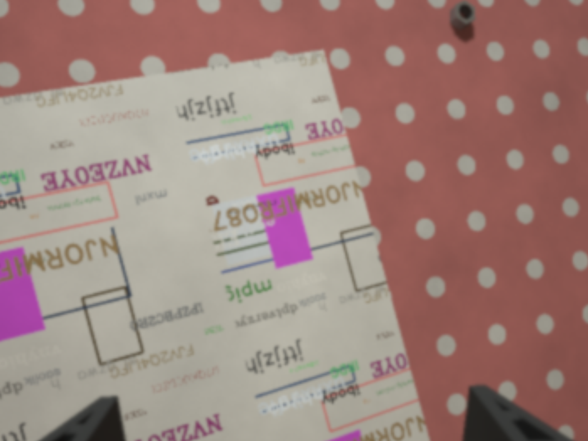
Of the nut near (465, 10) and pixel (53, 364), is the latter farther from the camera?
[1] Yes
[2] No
2
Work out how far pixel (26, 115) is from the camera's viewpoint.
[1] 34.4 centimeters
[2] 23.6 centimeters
2
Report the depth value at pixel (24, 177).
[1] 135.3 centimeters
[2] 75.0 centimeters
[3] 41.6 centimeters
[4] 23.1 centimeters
4
